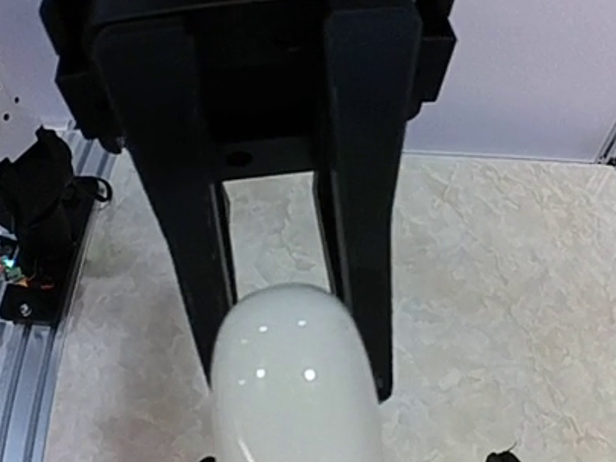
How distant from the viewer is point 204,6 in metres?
0.096

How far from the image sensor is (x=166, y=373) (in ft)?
1.476

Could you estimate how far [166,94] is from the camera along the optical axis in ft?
0.303

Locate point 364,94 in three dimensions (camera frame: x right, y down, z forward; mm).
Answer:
(10, -26, 95)

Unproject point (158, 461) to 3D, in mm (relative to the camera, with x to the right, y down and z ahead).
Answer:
(-128, 193, 396)

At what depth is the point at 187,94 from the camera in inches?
3.64

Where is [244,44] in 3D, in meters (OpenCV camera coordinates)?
(-0.014, -0.040, 0.106)

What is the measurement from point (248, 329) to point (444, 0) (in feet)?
0.305

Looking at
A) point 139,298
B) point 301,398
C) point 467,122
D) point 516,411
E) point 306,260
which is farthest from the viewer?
point 467,122

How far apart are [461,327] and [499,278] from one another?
3.24 inches

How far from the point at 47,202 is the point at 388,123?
0.434 metres

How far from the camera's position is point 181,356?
1.514 feet

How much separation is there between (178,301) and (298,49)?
1.390 ft

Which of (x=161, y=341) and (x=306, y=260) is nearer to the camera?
(x=161, y=341)

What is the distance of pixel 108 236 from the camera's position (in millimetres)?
545

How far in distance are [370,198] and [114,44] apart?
0.058 metres

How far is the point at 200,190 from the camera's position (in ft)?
0.299

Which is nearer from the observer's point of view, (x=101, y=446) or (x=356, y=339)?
(x=356, y=339)

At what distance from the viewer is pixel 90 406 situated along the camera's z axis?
422mm

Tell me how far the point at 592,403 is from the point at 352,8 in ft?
1.607

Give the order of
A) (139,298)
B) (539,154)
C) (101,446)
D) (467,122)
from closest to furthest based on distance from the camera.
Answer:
(101,446), (139,298), (467,122), (539,154)

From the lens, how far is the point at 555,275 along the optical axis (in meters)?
0.542

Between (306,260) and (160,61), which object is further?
(306,260)
